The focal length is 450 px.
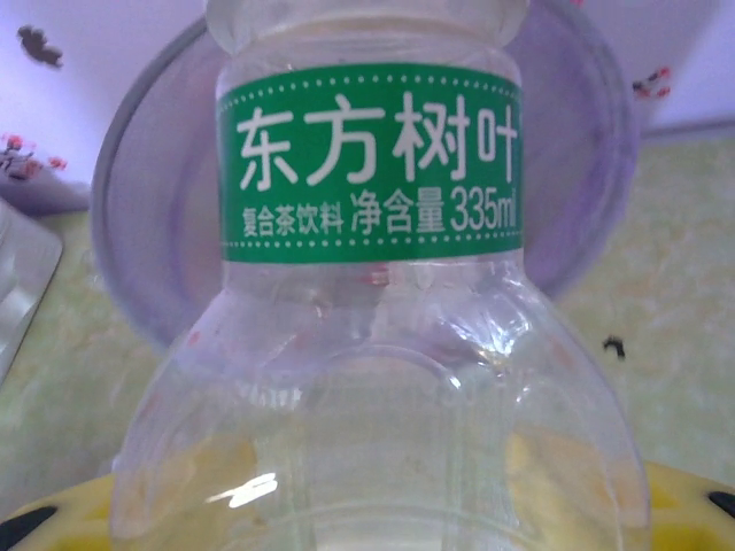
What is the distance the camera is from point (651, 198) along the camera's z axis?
0.460 metres

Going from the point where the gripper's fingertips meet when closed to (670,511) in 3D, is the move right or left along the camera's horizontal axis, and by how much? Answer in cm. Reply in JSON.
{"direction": "right", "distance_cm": 3.8}

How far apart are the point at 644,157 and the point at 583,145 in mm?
349

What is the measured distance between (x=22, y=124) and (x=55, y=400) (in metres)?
0.315

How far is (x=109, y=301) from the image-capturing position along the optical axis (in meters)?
0.550

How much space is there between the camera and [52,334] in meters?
0.546

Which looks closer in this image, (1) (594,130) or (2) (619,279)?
(1) (594,130)

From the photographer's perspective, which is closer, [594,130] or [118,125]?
[594,130]

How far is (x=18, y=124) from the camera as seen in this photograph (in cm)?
49.8

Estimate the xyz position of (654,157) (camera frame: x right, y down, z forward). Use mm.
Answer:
(305, -128, 477)

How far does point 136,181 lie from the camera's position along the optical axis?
248 millimetres

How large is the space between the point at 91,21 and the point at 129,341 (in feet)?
1.082

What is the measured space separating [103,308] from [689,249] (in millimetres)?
653

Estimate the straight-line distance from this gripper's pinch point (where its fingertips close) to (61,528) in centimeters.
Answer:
5.5

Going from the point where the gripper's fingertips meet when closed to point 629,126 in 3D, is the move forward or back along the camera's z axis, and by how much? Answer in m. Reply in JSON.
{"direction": "forward", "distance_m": 0.089}

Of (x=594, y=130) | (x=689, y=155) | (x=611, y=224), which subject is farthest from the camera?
(x=689, y=155)

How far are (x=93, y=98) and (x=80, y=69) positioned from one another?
0.118 feet

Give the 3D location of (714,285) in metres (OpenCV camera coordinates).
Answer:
(0.321, 0.008, 0.413)

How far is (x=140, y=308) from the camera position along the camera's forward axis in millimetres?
196

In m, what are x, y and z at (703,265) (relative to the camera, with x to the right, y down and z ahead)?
(0.317, -0.010, 0.422)

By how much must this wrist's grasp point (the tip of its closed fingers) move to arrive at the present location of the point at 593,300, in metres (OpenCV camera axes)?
(0.213, -0.013, 0.337)

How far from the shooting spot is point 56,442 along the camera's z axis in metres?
0.486

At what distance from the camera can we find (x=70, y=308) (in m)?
0.557

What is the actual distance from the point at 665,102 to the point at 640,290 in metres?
0.208

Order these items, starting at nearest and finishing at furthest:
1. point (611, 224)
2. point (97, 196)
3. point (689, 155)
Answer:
point (611, 224)
point (97, 196)
point (689, 155)

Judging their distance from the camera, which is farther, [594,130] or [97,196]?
[97,196]

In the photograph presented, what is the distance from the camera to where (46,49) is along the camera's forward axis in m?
0.413
